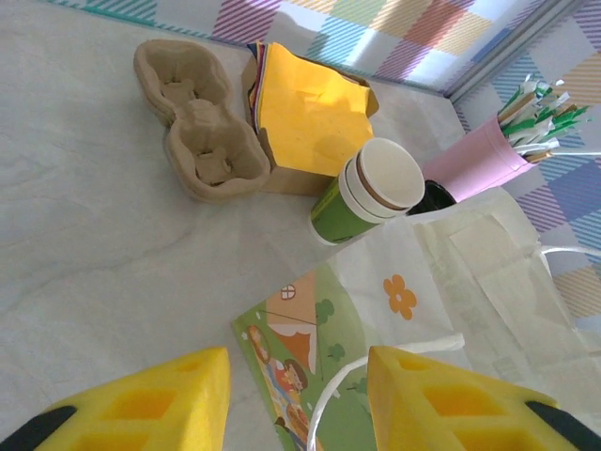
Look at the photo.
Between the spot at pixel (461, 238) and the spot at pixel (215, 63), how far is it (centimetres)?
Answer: 36.2 cm or so.
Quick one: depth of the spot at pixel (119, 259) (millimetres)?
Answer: Maybe 370 mm.
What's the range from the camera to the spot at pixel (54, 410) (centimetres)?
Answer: Maybe 6.3 cm.
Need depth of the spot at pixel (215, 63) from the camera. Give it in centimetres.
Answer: Depth: 46.4 cm.
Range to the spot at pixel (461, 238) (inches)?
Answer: 11.4 in or so.
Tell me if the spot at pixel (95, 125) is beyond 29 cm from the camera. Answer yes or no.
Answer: yes
